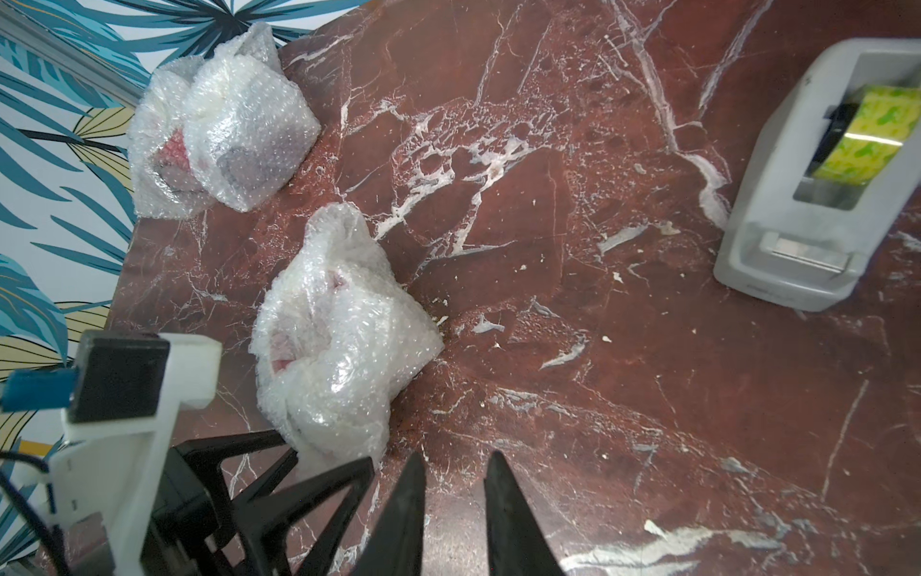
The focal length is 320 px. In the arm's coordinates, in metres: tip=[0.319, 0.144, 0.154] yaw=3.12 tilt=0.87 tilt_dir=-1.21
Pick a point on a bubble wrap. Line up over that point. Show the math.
Bubble wrap: pixel (347, 337)
Spot straight below the gripper: (540, 430)
Error right in the picture ≈ -0.094 m
Error up in the picture ≈ 0.051 m
Picture right, in the arm's axes = (cos(yaw), sin(yaw)) = (cos(3.12), sin(3.12)) = (-1.000, 0.022)
Picture up, in the arm's axes = (-sin(yaw), cos(yaw)) = (-0.022, -1.000)
Move = error right × picture right + error up × picture up = -0.094 × (-1.000, 0.022) + 0.051 × (-0.022, -1.000) = (0.093, -0.053) m
Goal = tip + move = (0.319, 0.144) + (0.093, -0.053) = (0.412, 0.091) m
Length of the move = √(0.093² + (-0.053)²) = 0.107 m
Lined up before moving (within 0.02 m)? 0.107 ≥ 0.02, so no
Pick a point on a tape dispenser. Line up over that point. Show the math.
Tape dispenser: pixel (832, 174)
Spot straight below the gripper: (540, 430)
Error right in the picture ≈ 0.156 m
Error up in the picture ≈ 0.114 m
Picture right, in the arm's axes = (cos(yaw), sin(yaw)) = (cos(3.12), sin(3.12)) = (-1.000, 0.022)
Picture up, in the arm's axes = (-sin(yaw), cos(yaw)) = (-0.022, -1.000)
Move = error right × picture right + error up × picture up = 0.156 × (-1.000, 0.022) + 0.114 × (-0.022, -1.000) = (-0.159, -0.111) m
Goal = tip + move = (0.319, 0.144) + (-0.159, -0.111) = (0.160, 0.033) m
Length of the move = √((-0.159)² + (-0.111)²) = 0.194 m
Lined up before moving (within 0.02 m)? 0.194 ≥ 0.02, so no
